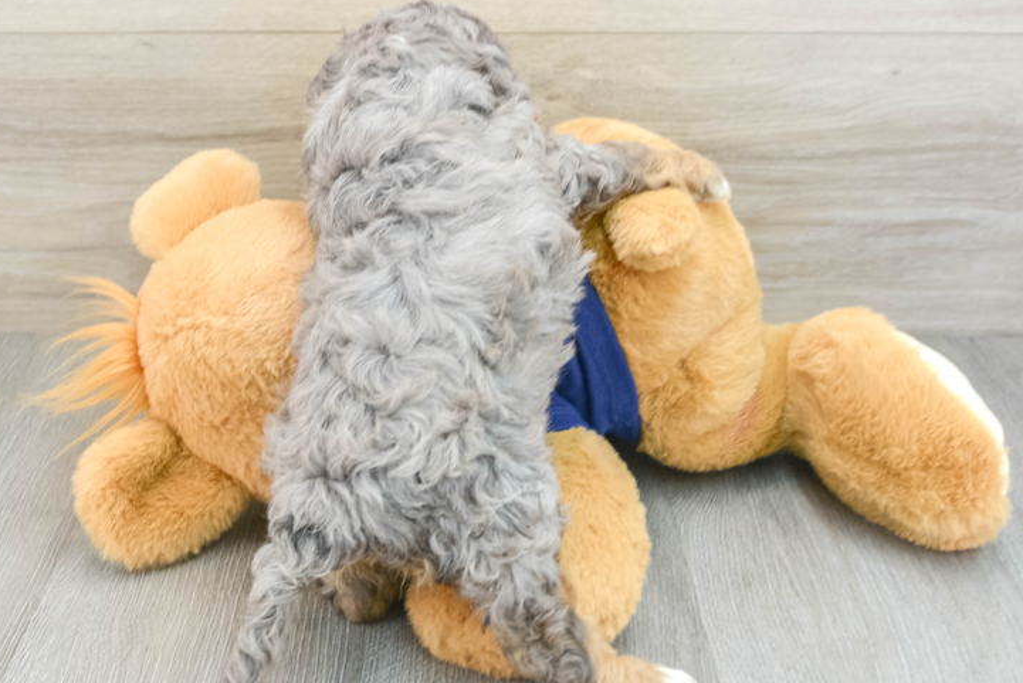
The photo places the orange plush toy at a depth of 559mm.
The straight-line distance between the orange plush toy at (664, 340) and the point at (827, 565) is 138mm.
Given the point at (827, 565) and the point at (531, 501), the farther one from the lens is the point at (827, 565).
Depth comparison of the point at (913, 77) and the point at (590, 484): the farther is the point at (913, 77).
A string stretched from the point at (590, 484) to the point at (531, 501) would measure 72mm.
